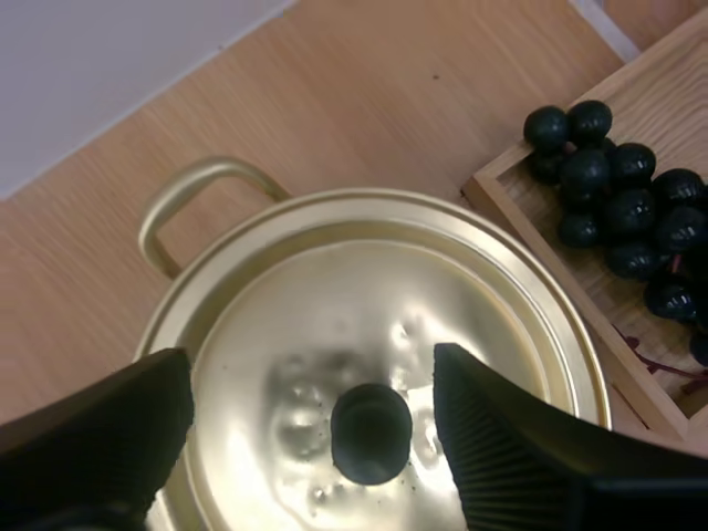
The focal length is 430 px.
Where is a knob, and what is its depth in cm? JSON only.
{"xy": [371, 433], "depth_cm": 12.4}
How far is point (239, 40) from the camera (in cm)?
24.9
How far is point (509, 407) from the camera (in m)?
0.079
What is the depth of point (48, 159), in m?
0.235
